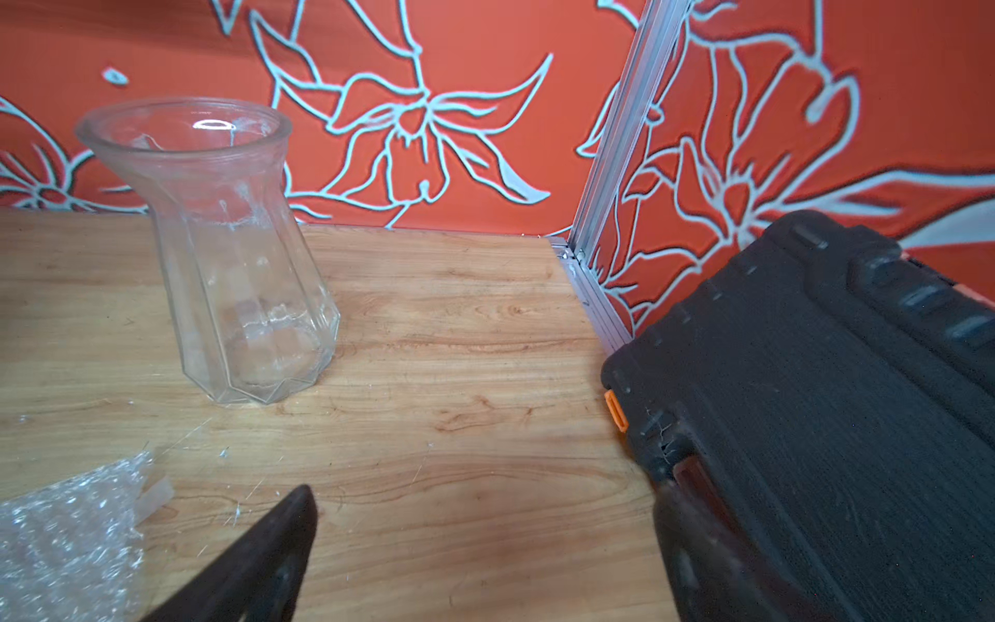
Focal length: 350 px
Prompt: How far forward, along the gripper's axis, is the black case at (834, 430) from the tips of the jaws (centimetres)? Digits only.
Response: 7.2

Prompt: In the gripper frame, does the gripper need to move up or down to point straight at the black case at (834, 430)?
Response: down

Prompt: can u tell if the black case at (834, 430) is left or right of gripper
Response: right

